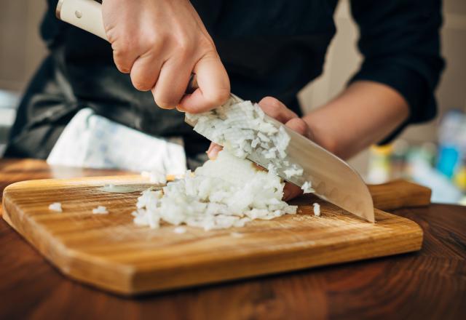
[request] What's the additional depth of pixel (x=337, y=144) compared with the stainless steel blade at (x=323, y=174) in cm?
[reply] 13.4
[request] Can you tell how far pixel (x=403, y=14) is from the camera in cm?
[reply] 87.7
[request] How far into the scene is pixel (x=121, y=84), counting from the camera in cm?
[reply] 79.6
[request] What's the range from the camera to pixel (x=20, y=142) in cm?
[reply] 87.2
